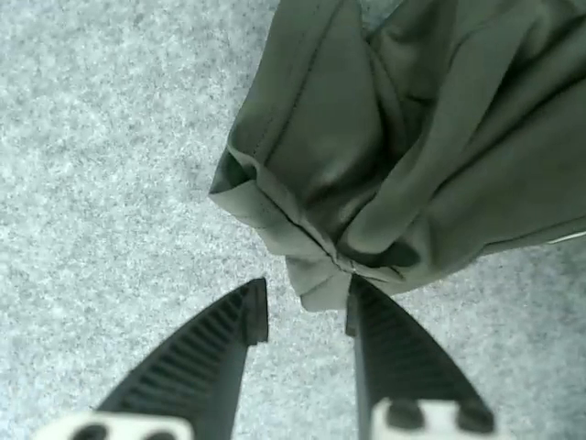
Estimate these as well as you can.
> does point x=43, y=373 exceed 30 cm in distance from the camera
no
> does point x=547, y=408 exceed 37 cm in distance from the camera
no
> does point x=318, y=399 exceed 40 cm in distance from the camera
no
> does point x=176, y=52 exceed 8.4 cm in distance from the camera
yes
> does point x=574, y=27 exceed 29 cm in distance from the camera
no
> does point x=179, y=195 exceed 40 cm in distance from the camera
no
